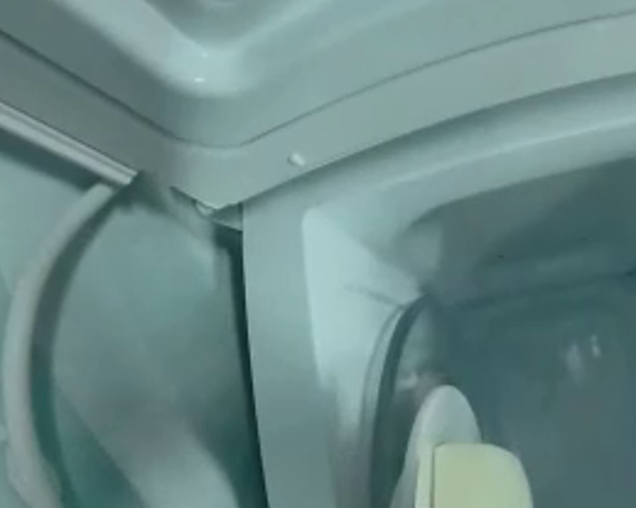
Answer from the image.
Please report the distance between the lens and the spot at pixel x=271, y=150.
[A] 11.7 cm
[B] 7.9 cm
A

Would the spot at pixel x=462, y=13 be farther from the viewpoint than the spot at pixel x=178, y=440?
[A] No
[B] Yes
A

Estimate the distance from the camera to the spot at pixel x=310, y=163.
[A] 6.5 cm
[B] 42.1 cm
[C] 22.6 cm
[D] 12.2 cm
D

